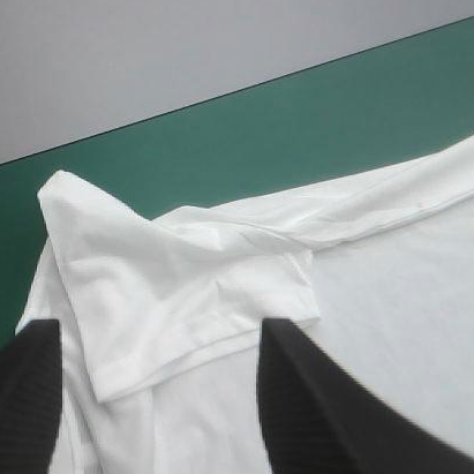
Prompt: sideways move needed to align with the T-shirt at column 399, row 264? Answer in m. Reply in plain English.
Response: My estimate is 0.195 metres right.

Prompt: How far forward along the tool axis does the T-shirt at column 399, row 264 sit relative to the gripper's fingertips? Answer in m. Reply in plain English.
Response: Around 0.311 metres forward.

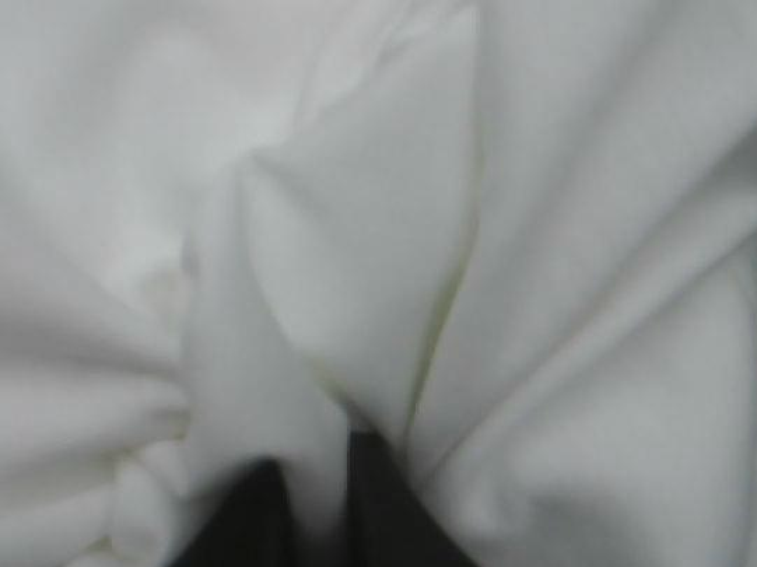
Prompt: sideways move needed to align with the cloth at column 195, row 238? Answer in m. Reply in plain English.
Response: My estimate is 0.022 metres left.

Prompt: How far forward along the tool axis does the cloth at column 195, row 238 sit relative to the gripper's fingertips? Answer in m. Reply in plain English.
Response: Around 0.009 metres forward.

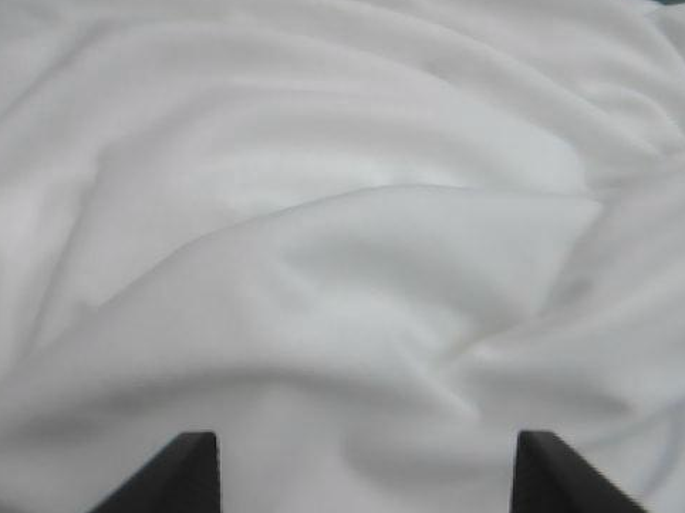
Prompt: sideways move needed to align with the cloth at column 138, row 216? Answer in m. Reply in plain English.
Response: My estimate is 0.065 metres left.

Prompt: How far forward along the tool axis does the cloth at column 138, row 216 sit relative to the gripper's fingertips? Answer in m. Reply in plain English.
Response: Around 0.095 metres forward.

